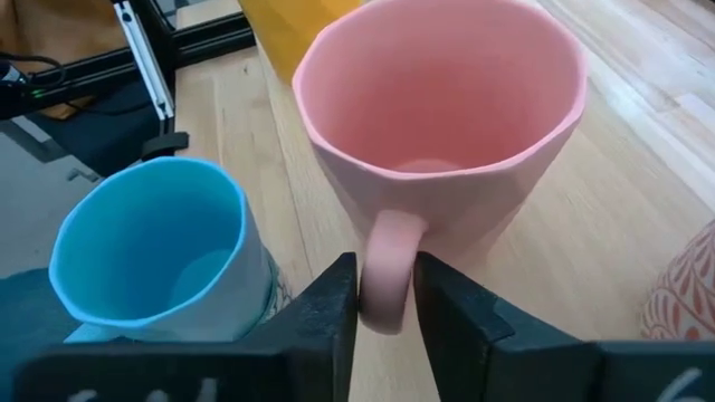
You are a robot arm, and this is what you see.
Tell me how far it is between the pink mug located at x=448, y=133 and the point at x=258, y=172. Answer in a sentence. The 3D distance between the pink mug located at x=448, y=133 and the point at x=258, y=172 comes to 11.3 inches.
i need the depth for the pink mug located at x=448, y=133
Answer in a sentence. Seen from the camera, the pink mug located at x=448, y=133 lies at a depth of 6.9 inches.
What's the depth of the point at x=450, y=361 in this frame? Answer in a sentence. In this image, the depth of the point at x=450, y=361 is roughly 3.0 inches.
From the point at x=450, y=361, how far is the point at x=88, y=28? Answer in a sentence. The estimated distance from the point at x=88, y=28 to the point at x=450, y=361 is 48.8 inches.
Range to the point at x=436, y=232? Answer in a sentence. Looking through the camera, the point at x=436, y=232 is about 4.5 inches away.
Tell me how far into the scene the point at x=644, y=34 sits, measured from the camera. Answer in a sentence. The point at x=644, y=34 has a depth from the camera of 17.9 inches.
